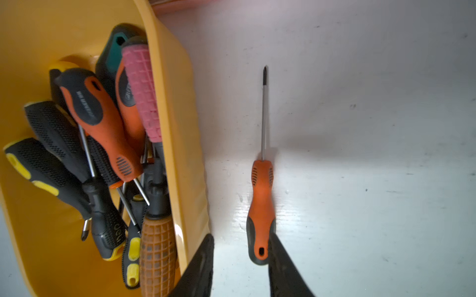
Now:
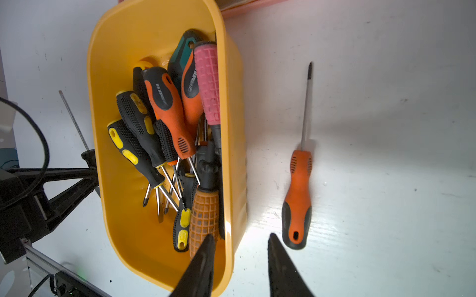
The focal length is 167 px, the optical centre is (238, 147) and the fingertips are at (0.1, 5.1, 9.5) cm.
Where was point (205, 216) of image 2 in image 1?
[156, 248]
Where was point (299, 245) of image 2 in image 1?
[264, 261]
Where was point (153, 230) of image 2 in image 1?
[95, 268]
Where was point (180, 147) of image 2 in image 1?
[120, 168]
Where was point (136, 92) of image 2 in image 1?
[56, 102]
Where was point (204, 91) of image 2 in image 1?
[140, 102]
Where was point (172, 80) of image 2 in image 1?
[104, 85]
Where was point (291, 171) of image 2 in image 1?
[253, 183]
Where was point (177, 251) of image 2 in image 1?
[128, 288]
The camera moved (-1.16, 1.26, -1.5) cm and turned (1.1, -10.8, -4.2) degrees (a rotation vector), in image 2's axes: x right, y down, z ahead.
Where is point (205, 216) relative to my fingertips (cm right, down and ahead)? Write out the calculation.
Same point in image 1: (156, 248)
Lens distortion: small
With the camera's turn undone = (156, 248) rotated by (-1.1, 10.8, 4.2) degrees = (185, 240)
Disparity in y = 240 - 216 = 24 px
Pixels from centre = 240 - 147 = 93 px
Depth = (focal length * move down - pixels from centre * move ahead) / disparity = (167 * 1.26 - 93 * (-1.5)) / 24 = (210.42 - (-139.5)) / 24 = 349.92 / 24 = 14.6 cm
Right of the camera ~ -2.8 cm
Down from the camera ~ 5.7 cm
From the fingertips = (right, down, depth) - fingertips = (-2.8, 5.7, 14.6) - (0.1, 5.1, 9.5) = (-2.9, 0.6, 5.1) cm
Between the fingers? no
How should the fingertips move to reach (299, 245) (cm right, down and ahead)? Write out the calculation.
Same point in image 1: (264, 261)
Lens distortion: small
With the camera's turn undone = (264, 261) rotated by (-1.1, 10.8, 4.2) degrees = (289, 274)
Disparity in y = 274 - 245 = 29 px
Pixels from centre = 274 - 147 = 127 px
Depth = (focal length * move down - pixels from centre * move ahead) / disparity = (167 * 1.26 - 127 * (-1.5)) / 29 = (210.42 - (-190.5)) / 29 = 400.92 / 29 = 13.8 cm
Right of the camera ~ 5.0 cm
Down from the camera ~ 7.6 cm
From the fingertips = (right, down, depth) - fingertips = (5.0, 7.6, 13.8) - (0.1, 5.1, 9.5) = (4.9, 2.5, 4.3) cm
Between the fingers? no
